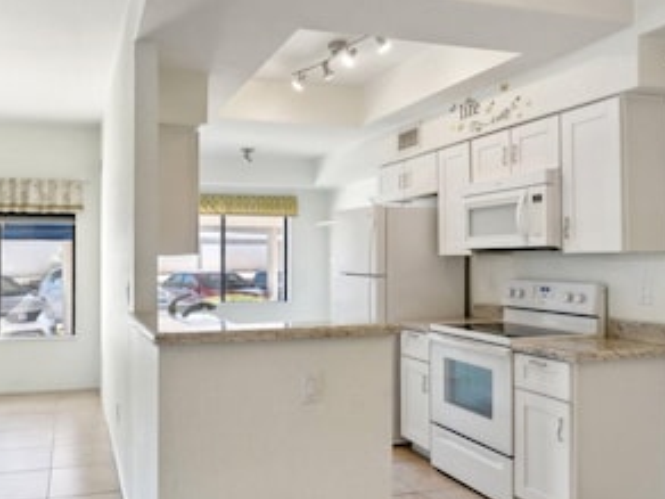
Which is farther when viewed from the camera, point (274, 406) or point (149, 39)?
point (149, 39)

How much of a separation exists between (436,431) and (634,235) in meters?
1.68

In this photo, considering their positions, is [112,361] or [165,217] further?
[112,361]

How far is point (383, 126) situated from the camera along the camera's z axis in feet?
16.4

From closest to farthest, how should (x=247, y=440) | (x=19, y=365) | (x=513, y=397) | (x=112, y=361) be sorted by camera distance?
(x=247, y=440), (x=513, y=397), (x=112, y=361), (x=19, y=365)

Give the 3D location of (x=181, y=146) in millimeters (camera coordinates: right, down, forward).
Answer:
(-933, -611, 3381)

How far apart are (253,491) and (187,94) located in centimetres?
220

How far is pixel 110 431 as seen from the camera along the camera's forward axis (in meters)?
4.16

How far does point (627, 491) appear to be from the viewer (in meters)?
3.07

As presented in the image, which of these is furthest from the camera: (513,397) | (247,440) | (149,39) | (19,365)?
(19,365)

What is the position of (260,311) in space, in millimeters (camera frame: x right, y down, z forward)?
(-955, 781, 7138)

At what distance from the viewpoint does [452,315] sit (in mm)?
4608

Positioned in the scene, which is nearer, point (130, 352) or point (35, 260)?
point (130, 352)

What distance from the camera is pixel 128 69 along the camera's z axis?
3.02 m

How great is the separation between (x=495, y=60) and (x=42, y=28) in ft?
8.84

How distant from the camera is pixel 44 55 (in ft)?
12.1

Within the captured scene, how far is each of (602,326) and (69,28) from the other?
3552 millimetres

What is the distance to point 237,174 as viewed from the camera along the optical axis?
256 inches

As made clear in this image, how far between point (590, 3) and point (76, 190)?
180 inches

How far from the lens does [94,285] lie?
565cm

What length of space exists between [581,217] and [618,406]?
0.99 m

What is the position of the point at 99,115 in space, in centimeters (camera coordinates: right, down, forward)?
(-223, -126, 520)

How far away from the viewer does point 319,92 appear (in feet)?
16.1
